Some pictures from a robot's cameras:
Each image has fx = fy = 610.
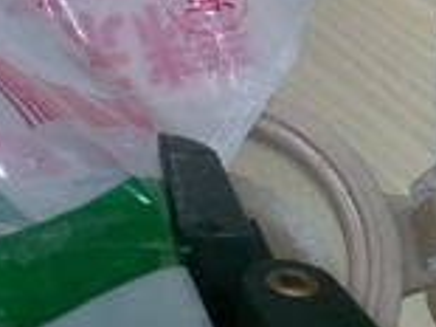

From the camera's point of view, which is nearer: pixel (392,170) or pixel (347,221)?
Pixel (347,221) is the nearer one.
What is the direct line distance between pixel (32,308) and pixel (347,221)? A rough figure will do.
The distance is about 83 mm.
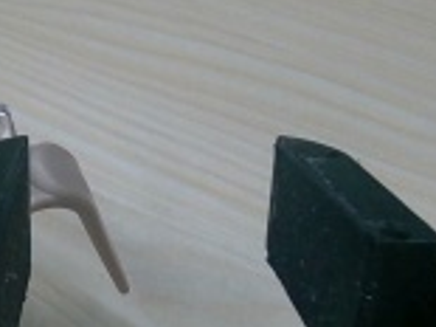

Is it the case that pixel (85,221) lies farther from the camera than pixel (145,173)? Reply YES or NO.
NO.
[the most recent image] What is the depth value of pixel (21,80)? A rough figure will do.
Pixel (21,80) sits about 272 mm away.
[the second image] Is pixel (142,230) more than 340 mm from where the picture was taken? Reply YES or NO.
NO.
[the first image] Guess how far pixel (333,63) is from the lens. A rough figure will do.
That's 255 mm.
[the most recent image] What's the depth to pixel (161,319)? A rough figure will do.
That's 209 mm.
